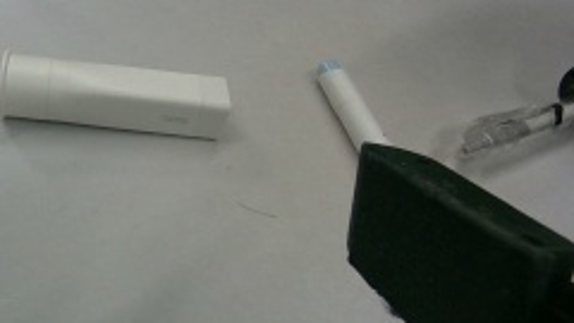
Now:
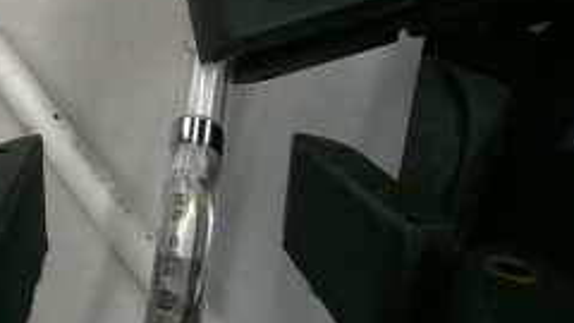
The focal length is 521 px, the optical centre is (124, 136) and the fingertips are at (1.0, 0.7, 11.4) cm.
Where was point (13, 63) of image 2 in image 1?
[356, 94]
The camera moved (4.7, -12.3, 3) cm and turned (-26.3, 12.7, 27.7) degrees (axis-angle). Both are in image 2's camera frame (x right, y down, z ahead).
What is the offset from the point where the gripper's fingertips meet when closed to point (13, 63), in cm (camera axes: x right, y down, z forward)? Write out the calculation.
Match in image 1: (356, 94)
Lens distortion: small
Without the rotation = (356, 94) rotated by (26.3, -12.7, -27.7) degrees = (149, -251)
Shift in y = -251 - 63 = -314 px
Pixels from centre = -251 - 136 = -387 px
Depth = (focal length × move down - pixels from centre × move ahead) / shift = (521 × (-12.3) - (-387) × 3) / (-314) = (-6408.3 - (-1161)) / (-314) = -5247.3 / (-314) = 16.7 cm
Right of the camera = (x - centre x) × depth / focal length = (13 - 124) × 16.7 / 521 = -3.6 cm
Down from the camera = (y - centre y) × depth / focal length = (63 - 136) × 16.7 / 521 = -2.3 cm
From the fingertips = (right, down, depth) - fingertips = (-3.6, -2.3, 16.7) - (1.0, 0.7, 11.4) = (-4.6, -3.0, 5.3) cm
Would the fingertips close on that exact spot? no
